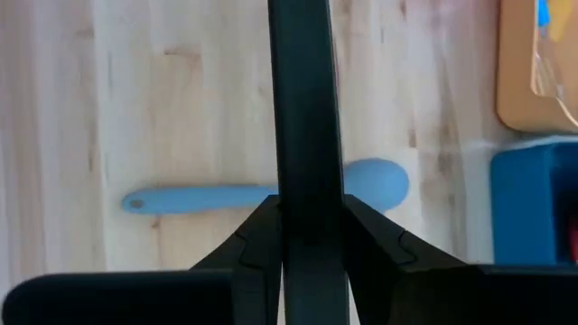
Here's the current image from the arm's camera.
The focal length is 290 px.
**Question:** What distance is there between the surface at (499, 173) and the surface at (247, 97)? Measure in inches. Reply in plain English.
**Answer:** Going straight from the surface at (499, 173) to the surface at (247, 97) covers 11.2 in.

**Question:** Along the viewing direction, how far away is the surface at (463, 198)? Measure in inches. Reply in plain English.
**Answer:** Seen from the camera, the surface at (463, 198) lies at a depth of 12.9 in.

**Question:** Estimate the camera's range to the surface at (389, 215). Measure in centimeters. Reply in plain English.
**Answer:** Seen from the camera, the surface at (389, 215) lies at a depth of 30.7 cm.

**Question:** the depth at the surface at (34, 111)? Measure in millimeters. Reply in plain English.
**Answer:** The surface at (34, 111) is at a depth of 241 mm.

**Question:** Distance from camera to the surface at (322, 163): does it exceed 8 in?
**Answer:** No.

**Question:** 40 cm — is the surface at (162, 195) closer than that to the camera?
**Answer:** Yes.

